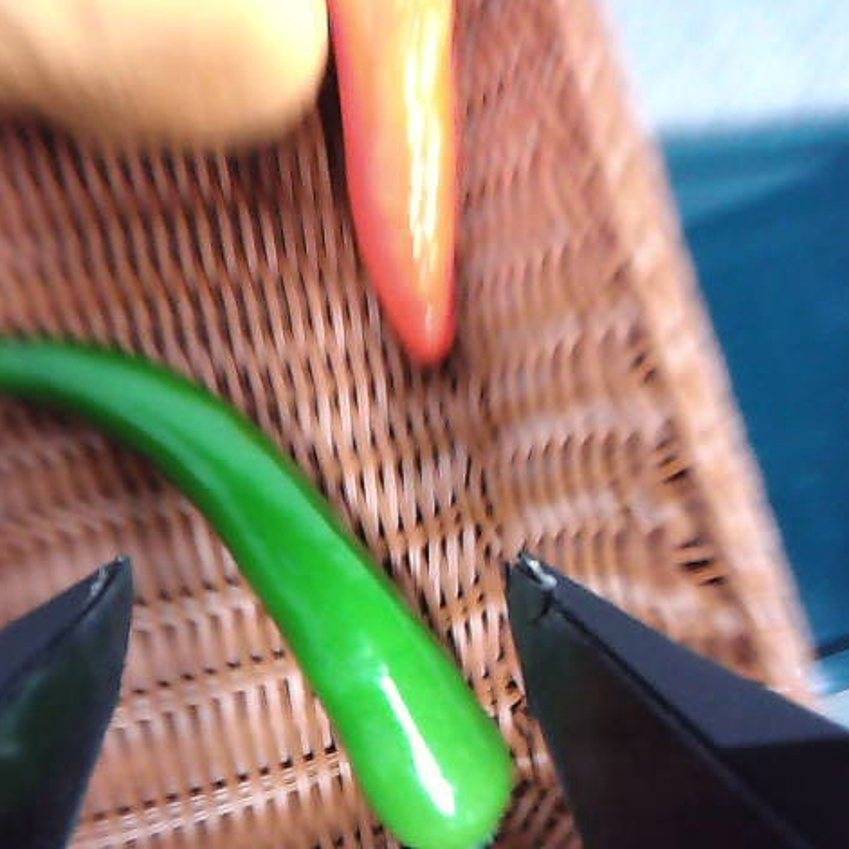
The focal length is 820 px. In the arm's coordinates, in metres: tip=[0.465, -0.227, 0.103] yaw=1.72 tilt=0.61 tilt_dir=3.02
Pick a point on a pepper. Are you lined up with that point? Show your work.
Pepper: pixel (276, 523)
Where the gripper would land if lowered vertically: (287, 613)
Offset right in the picture ≈ -0.002 m
Offset up in the picture ≈ 0.019 m
Picture right, in the arm's axes = (cos(yaw), sin(yaw)) = (cos(1.72), sin(1.72)) = (-0.149, 0.989)
Picture up, in the arm's axes = (-sin(yaw), cos(yaw)) = (-0.989, -0.149)
Move = offset right × picture right + offset up × picture up = -0.002 × (-0.149, 0.989) + 0.019 × (-0.989, -0.149) = (-0.018, -0.005) m
Goal = tip + move = (0.465, -0.227) + (-0.018, -0.005) = (0.447, -0.232) m
Distance to move = √((-0.018)² + (-0.005)²) = 0.019 m
Lined up (within 0.02 m)? 0.019 < 0.02, so yes
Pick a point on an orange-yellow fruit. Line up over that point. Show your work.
Orange-yellow fruit: pixel (112, 56)
Where the gripper would land if lowered vertically: (287, 613)
Offset right in the picture ≈ -0.038 m
Offset up in the picture ≈ 0.111 m
Picture right, in the arm's axes = (cos(yaw), sin(yaw)) = (cos(1.72), sin(1.72)) = (-0.149, 0.989)
Picture up, in the arm's axes = (-sin(yaw), cos(yaw)) = (-0.989, -0.149)
Move = offset right × picture right + offset up × picture up = -0.038 × (-0.149, 0.989) + 0.111 × (-0.989, -0.149) = (-0.104, -0.054) m
Goal = tip + move = (0.465, -0.227) + (-0.104, -0.054) = (0.361, -0.281) m
Distance to move = √((-0.104)² + (-0.054)²) = 0.117 m
Already lined up (within 0.02 m)? 0.117 ≥ 0.02, so no
